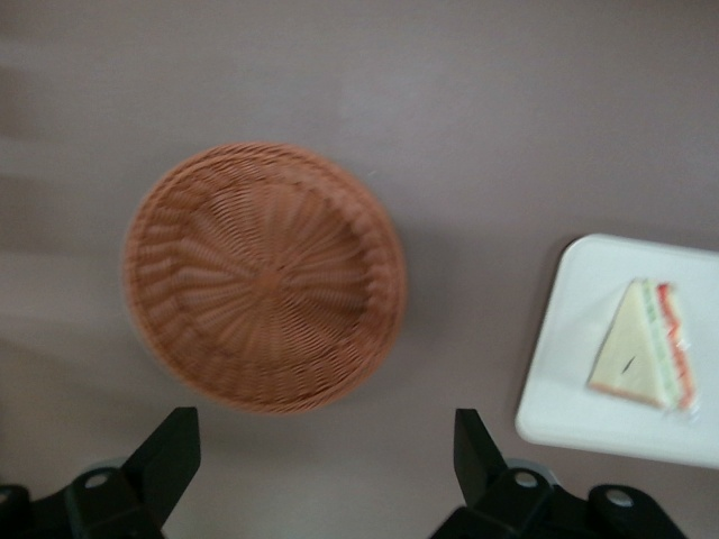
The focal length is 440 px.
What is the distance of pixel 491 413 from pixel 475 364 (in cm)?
7.3

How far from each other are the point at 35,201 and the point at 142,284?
0.537 ft

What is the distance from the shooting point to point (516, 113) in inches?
17.89

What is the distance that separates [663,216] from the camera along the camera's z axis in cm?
48.0

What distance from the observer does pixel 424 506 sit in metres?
0.59

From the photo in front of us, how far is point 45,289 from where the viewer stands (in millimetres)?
512

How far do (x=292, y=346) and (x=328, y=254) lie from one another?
119mm

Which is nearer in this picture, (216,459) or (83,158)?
(83,158)

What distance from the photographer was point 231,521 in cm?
59.7

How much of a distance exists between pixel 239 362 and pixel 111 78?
1.098 ft

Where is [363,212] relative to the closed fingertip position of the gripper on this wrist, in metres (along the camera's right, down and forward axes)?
(0.013, -0.115, 0.275)

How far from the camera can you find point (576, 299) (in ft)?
1.65

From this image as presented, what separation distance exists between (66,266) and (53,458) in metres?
0.27

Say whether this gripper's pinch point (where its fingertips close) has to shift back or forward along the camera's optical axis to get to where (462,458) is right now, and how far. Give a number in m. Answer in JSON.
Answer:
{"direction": "back", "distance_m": 0.028}

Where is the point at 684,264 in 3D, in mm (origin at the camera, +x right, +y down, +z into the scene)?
(365, -12, 491)

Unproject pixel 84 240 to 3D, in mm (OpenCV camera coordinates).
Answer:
(-318, -40, 496)

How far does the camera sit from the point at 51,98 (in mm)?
456

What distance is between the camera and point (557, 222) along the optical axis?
48.3 cm

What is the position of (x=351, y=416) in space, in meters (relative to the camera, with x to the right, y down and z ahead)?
(-0.015, 0.178, 0.551)

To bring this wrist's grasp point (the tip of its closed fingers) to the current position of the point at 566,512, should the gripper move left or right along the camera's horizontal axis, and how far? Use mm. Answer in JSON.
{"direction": "right", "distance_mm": 59}

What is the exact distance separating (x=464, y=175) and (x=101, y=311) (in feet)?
1.48

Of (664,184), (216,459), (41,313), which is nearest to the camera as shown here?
(664,184)

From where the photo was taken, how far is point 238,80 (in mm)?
449

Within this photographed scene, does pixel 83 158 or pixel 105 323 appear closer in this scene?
pixel 83 158

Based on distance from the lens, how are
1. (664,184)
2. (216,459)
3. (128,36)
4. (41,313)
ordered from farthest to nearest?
(216,459) → (41,313) → (664,184) → (128,36)

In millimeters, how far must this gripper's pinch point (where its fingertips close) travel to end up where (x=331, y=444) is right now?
433
